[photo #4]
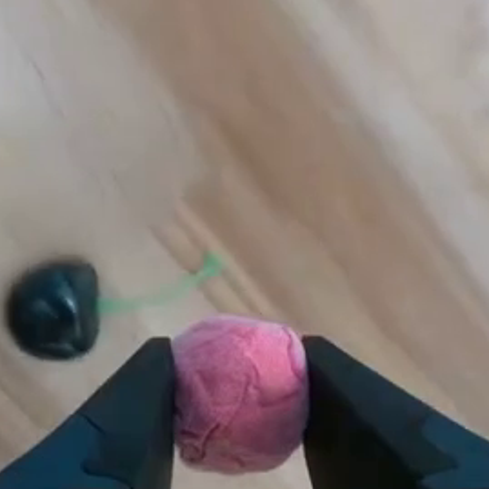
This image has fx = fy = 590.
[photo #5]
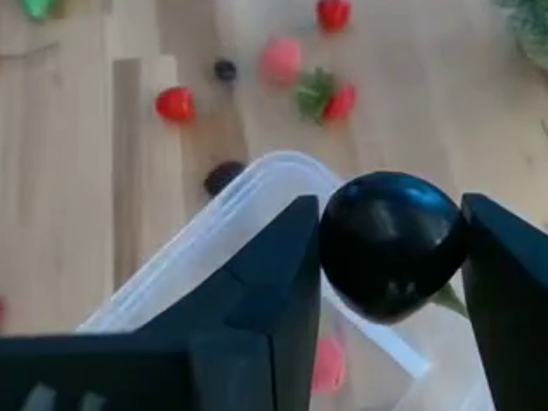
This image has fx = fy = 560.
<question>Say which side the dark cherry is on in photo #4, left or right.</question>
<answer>Left</answer>
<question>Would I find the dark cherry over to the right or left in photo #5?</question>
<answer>Right</answer>
